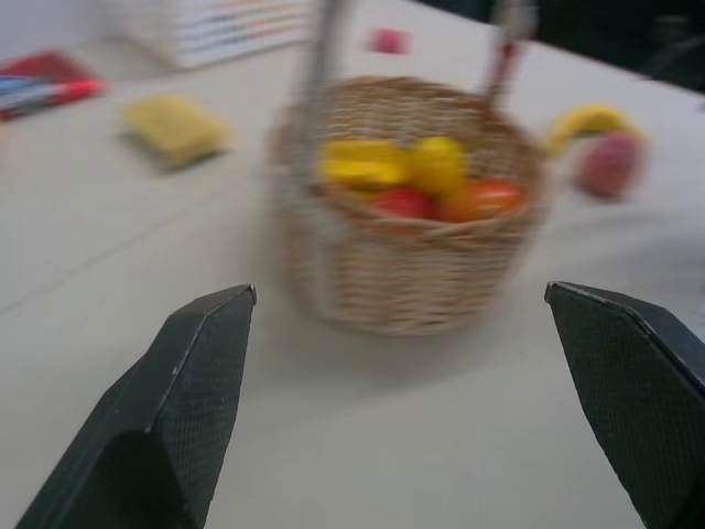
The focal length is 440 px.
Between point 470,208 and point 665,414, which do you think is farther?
point 470,208

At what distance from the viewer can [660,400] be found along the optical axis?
66 millimetres

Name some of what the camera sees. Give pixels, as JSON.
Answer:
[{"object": "basket", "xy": [414, 203]}]

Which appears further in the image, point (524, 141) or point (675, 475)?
point (524, 141)

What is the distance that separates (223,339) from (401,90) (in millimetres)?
340

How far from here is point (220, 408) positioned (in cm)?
7.7

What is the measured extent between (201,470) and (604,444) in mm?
71

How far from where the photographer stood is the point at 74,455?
5.5cm

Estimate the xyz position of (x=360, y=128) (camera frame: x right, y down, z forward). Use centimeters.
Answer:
(0.7, -12.5, 39.2)

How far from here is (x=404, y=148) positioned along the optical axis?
394 mm

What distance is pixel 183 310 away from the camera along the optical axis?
7.8 cm

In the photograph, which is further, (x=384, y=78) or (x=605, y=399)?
(x=384, y=78)

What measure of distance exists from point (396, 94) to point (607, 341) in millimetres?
337

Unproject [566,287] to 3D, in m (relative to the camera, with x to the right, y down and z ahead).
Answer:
(0.047, 0.005, 0.096)

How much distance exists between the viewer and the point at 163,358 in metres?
0.07

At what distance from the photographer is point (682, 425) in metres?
0.06

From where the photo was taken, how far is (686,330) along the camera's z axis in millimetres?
70

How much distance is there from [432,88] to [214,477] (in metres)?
0.35
